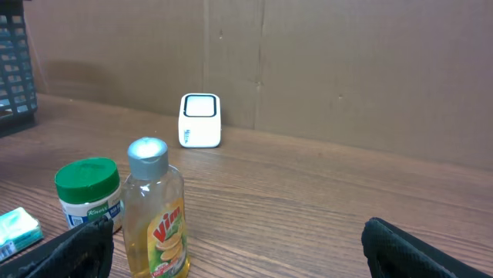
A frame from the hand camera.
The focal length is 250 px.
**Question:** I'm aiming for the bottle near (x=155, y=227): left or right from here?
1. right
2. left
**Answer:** 2

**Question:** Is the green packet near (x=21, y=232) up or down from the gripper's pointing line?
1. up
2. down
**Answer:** 2

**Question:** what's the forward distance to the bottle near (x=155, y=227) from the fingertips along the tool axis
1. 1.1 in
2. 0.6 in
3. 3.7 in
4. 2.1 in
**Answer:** 3

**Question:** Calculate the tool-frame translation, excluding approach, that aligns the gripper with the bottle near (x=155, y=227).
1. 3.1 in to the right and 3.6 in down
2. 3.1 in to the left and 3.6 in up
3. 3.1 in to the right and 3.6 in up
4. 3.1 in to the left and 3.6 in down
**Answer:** 4

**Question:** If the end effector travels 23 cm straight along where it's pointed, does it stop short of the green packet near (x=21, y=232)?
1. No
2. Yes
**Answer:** 1

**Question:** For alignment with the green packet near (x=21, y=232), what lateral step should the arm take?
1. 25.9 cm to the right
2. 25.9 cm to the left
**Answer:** 2

